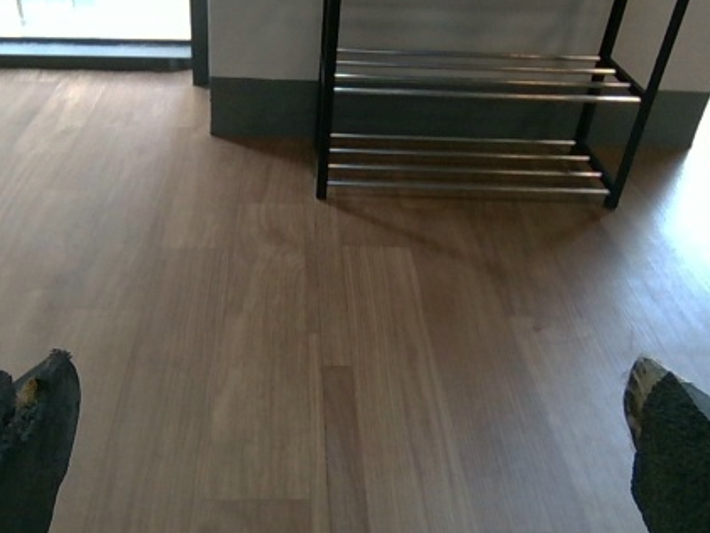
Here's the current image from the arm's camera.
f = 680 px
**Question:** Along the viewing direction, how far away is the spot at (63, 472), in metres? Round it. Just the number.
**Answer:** 0.09

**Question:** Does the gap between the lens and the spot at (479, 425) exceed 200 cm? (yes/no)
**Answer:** no

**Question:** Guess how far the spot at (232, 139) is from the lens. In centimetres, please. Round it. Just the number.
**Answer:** 128

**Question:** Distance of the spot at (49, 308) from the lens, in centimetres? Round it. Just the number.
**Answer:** 84

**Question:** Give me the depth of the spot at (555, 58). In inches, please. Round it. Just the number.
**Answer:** 50

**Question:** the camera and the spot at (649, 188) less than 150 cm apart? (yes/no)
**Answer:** yes

